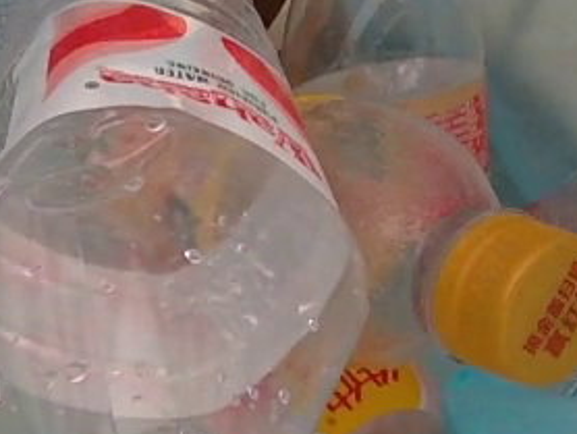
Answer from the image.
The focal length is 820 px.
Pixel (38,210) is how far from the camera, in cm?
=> 10.7 cm
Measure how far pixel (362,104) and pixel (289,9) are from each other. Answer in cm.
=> 5.4 cm
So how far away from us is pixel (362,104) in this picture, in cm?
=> 22.3 cm
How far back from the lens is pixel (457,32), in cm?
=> 25.0 cm
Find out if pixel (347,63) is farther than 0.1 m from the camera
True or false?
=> True
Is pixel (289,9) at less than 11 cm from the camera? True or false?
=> False
